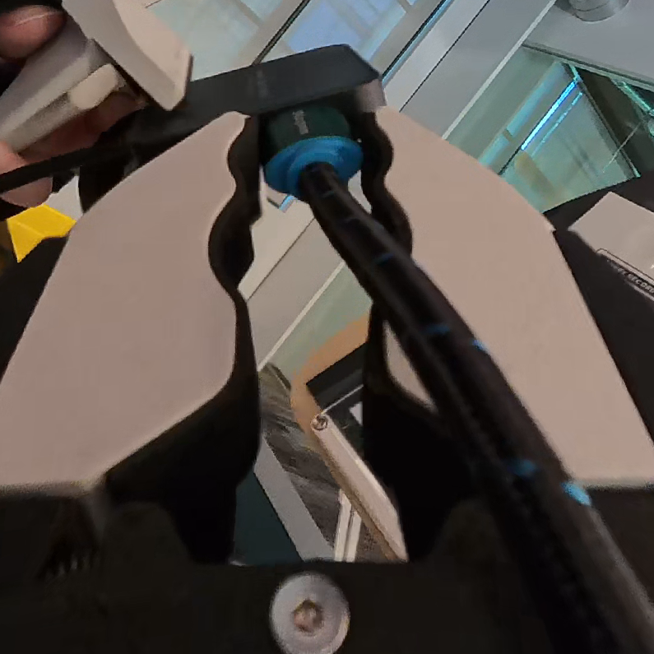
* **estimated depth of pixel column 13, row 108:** 179 mm
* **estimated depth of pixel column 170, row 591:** 59 mm
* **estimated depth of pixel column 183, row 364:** 78 mm
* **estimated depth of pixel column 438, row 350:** 79 mm
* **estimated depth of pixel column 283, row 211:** 3799 mm
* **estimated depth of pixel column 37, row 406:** 75 mm
